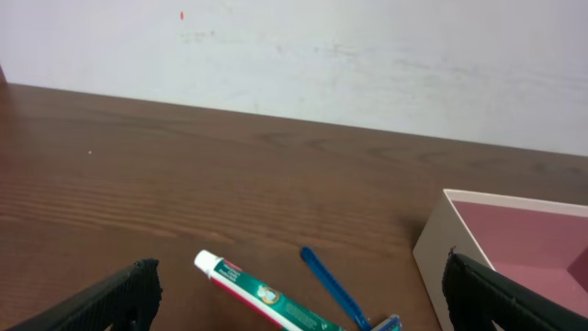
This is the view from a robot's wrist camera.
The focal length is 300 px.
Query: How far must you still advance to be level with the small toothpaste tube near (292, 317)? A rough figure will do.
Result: 0.09 m from the fingertips.
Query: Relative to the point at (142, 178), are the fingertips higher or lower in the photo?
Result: In the photo, the fingertips appear lower than the point at (142, 178).
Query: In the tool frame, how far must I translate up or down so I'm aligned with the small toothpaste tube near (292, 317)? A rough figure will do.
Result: Go 0.15 m down.
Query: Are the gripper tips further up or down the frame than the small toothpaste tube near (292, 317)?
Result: In the frame, the gripper tips appear further up.
